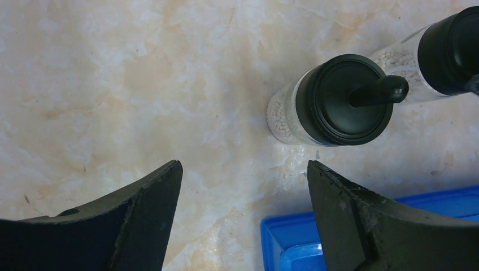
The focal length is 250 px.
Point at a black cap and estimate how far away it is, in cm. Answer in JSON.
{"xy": [448, 50], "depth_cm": 17.5}
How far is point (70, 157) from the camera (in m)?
0.23
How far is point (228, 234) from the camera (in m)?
0.26
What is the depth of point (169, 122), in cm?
24.7
